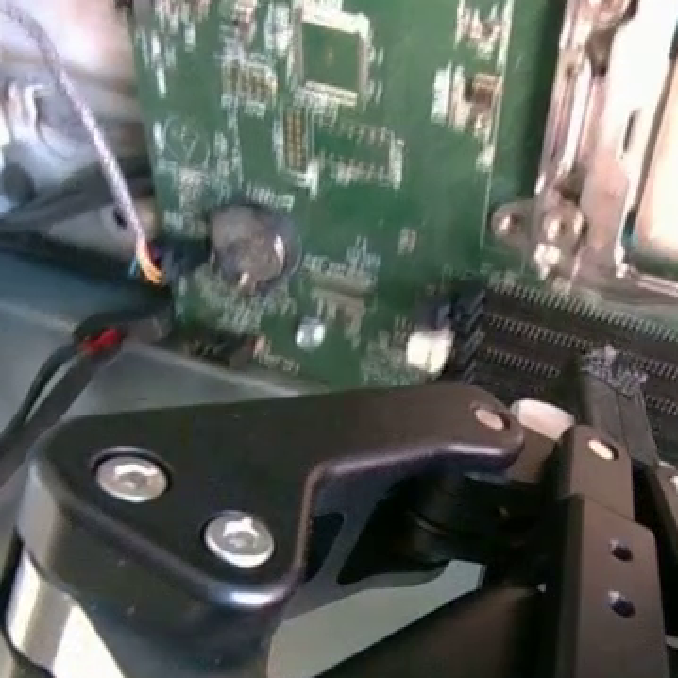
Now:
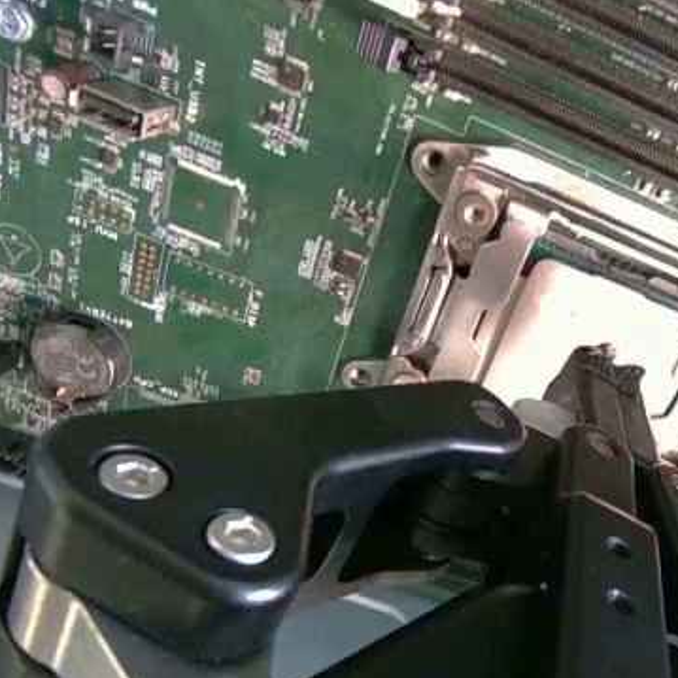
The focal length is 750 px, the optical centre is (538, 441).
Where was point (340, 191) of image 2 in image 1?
[461, 3]
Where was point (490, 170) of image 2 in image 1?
out of view
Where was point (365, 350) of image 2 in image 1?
[512, 189]
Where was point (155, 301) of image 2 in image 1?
[309, 170]
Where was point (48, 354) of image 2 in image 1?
[228, 241]
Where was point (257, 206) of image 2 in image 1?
[383, 43]
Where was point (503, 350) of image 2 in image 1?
[658, 159]
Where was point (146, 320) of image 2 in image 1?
[304, 193]
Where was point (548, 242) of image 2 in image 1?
out of view
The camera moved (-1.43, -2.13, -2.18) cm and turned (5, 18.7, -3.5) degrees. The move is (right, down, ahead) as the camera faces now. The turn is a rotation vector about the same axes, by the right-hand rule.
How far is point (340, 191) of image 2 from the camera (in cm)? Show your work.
Match in image 1: (461, 3)
Lens distortion: small
With the camera's turn undone = (461, 3) rotated by (-5, -18.7, 3.5) degrees = (233, 43)
Disparity in y = 43 - 191 = -148 px
Pixels from centre = 43 - 441 = -398 px
Depth = (focal length * move down - pixels from centre * move ahead) / disparity = (750 * (-2.13) - (-398) * (-2.18)) / (-148) = (-1597.5 - 867.64) / (-148) = -2465.14 / (-148) = 16.7 cm
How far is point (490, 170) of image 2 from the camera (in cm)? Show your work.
Match in image 1: out of view, so can't triangulate
Estimated depth ≈ 15.6 cm
